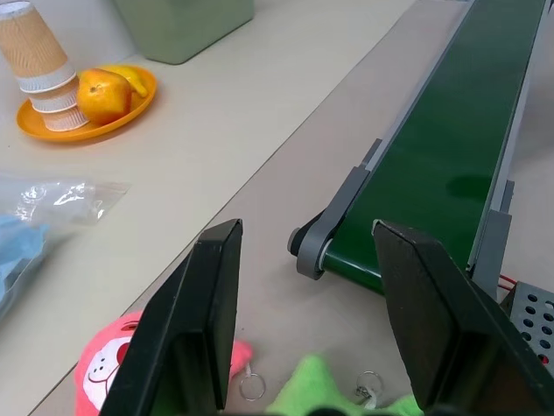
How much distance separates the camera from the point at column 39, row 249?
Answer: ~29.8 cm
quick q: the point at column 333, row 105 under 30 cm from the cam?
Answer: nope
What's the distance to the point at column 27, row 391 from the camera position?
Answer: ~24.1 cm
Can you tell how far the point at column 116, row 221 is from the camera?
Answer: ~34.7 cm
